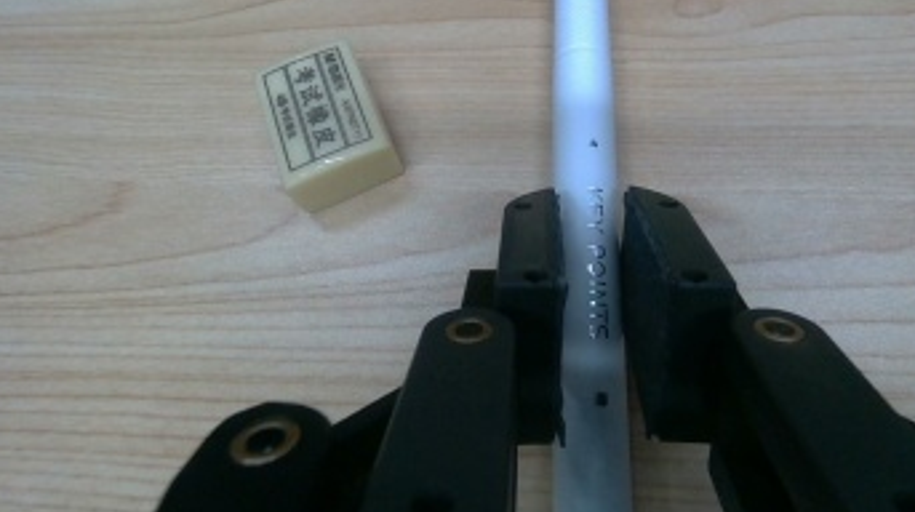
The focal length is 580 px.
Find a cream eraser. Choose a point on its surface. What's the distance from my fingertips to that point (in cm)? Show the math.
Where the fingertips would meet: pixel (578, 249), depth ≈ 11.2 cm
Cream eraser: pixel (334, 150), depth ≈ 11.6 cm
Forward = object depth - fingertip depth = 11.6 - 11.2 = 0.4 cm
Right of the fingertips ≈ -4.8 cm
Down from the fingertips ≈ -1.9 cm
Straight-line distance = √(forward² + right² + down²) = √(0.4² + (-4.8)² + (-1.9)²) = 5.2 cm
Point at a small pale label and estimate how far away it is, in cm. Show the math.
Position in the image: (310, 92)
Edges: (276, 121), (357, 94)
Size in pixels = √((357 - 276)² + (121 - 94)²) = 85 px
True size ≈ 1.8 cm
Depth = focal length · true size / size in pixels = 580 · 1.8 / 85 = 12.3 cm
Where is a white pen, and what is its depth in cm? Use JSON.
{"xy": [590, 460], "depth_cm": 8.0}
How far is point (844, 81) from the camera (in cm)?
12.8
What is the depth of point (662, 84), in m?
0.131
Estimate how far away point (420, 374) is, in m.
0.063
